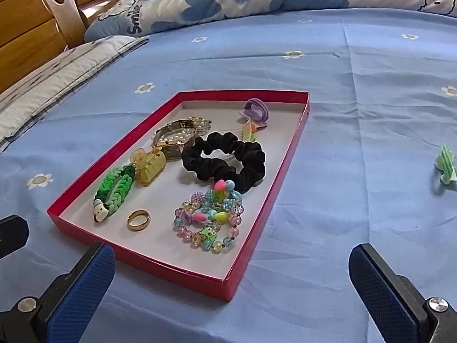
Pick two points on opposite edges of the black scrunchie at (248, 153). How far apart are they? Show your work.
Real span ≈ 8.8 cm
Edge pixels: (186, 146), (265, 172)
Span in pixels = √((265 − 186)² + (172 − 146)²) = 83 px
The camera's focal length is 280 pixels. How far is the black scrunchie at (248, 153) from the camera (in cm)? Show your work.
Depth = focal length × real span / span in pixels = 280 × 8.8 / 83 = 29.7 cm
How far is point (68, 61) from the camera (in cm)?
74.5
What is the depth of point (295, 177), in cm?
27.3
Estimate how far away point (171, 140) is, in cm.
35.0
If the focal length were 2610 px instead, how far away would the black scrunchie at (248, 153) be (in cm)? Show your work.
Depth = focal length × real span / span in pixels = 2610 × 8.8 / 83 = 276.7 cm
